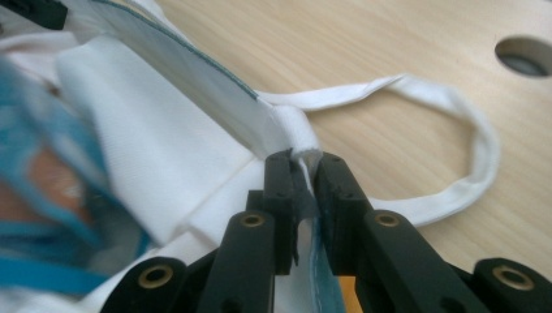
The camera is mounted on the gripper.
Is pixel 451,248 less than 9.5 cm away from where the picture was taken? No
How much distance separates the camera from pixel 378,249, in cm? The camera is 6.1 cm from pixel 378,249.
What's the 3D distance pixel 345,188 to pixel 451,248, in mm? Around 127 mm, point to point.
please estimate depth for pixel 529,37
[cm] Around 24.4 cm.
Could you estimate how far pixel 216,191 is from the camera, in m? 0.141 m or so.
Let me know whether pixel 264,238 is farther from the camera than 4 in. No
